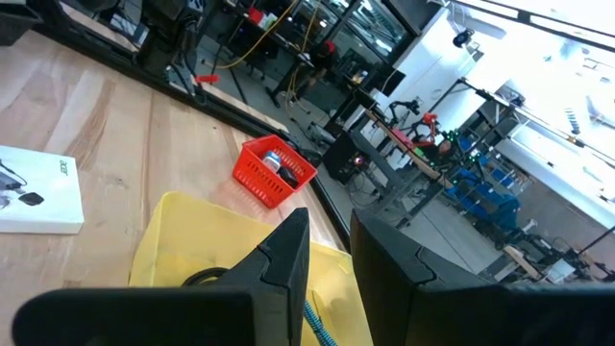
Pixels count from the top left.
Pick the farther one: the surface at 591,58 or the surface at 115,241.
surface at 591,58
quick check: the surface at 459,160 or the surface at 286,51 closer to cam?
surface at 459,160
The surface at 126,249 and the surface at 345,183: which is further from the camera?
surface at 345,183
distance from camera to the surface at 370,168 (metres)? Digits only.
3.71
What is the true 3D distance from the surface at 370,168 to the surface at 286,51 (metres)? Digits only.
1.89
